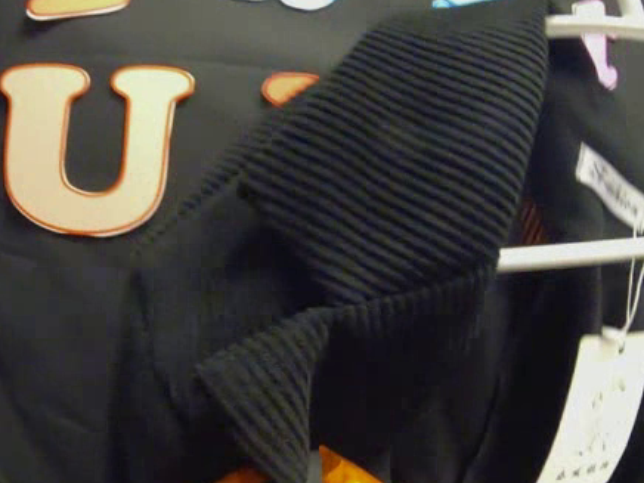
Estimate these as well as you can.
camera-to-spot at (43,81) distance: 63cm
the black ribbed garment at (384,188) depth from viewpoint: 12cm
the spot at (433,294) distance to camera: 12cm
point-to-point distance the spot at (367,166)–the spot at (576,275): 12cm
